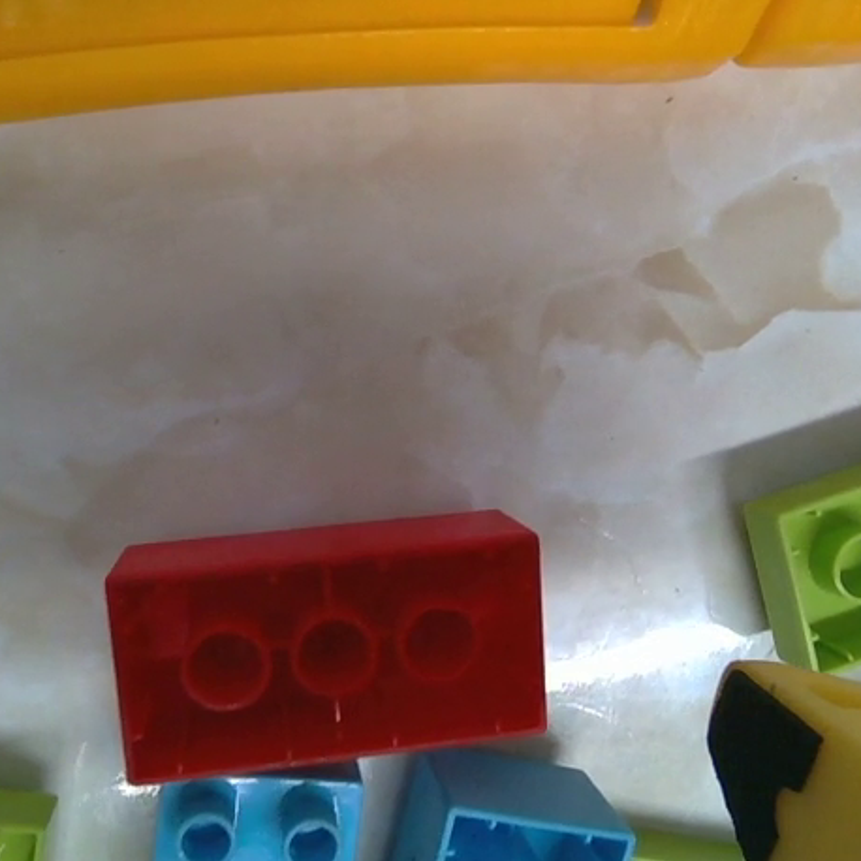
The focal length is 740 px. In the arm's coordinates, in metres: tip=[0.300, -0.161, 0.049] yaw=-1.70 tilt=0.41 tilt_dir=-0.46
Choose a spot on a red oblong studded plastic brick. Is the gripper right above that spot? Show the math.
Red oblong studded plastic brick: pixel (320, 643)
Where the gripper would land: (328, 642)
Error right in the picture ≈ -0.001 m
Error up in the picture ≈ 0.000 m
Picture right, in the arm's axes = (cos(yaw), sin(yaw)) = (cos(-1.70), sin(-1.70)) = (-0.129, -0.992)
Picture up, in the arm's axes = (-sin(yaw), cos(yaw)) = (0.992, -0.129)
Move = error right × picture right + error up × picture up = -0.001 × (-0.129, -0.992) + 0.000 × (0.992, -0.129) = (0.000, 0.001) m
New position = tip + move = (0.300, -0.161) + (0.000, 0.001) = (0.300, -0.160) m
Length of the move = √(0.000² + 0.001²) = 0.001 m
Lined up (within 0.02 m)? 0.001 < 0.02, so yes
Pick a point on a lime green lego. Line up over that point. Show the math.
Lime green lego: pixel (854, 544)
Where the gripper would land: (328, 642)
Error right in the picture ≈ 0.097 m
Error up in the picture ≈ 0.011 m
Picture right, in the arm's axes = (cos(yaw), sin(yaw)) = (cos(-1.70), sin(-1.70)) = (-0.129, -0.992)
Picture up, in the arm's axes = (-sin(yaw), cos(yaw)) = (0.992, -0.129)
Move = error right × picture right + error up × picture up = 0.097 × (-0.129, -0.992) + 0.011 × (0.992, -0.129) = (-0.002, -0.098) m
New position = tip + move = (0.300, -0.161) + (-0.002, -0.098) = (0.298, -0.259) m
Length of the move = √((-0.002)² + (-0.098)²) = 0.098 m
Already lined up (within 0.02 m)? 0.098 ≥ 0.02, so no
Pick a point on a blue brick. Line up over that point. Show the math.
Blue brick: pixel (484, 811)
Where the gripper would land: (328, 642)
Error right in the picture ≈ 0.025 m
Error up in the picture ≈ -0.027 m
Picture right, in the arm's axes = (cos(yaw), sin(yaw)) = (cos(-1.70), sin(-1.70)) = (-0.129, -0.992)
Picture up, in the arm's axes = (-sin(yaw), cos(yaw)) = (0.992, -0.129)
Move = error right × picture right + error up × picture up = 0.025 × (-0.129, -0.992) + (-0.027) × (0.992, -0.129) = (-0.030, -0.021) m
New position = tip + move = (0.300, -0.161) + (-0.030, -0.021) = (0.270, -0.182) m
Length of the move = √((-0.030)² + (-0.021)²) = 0.037 m
Already lined up (within 0.02 m)? 0.037 ≥ 0.02, so no
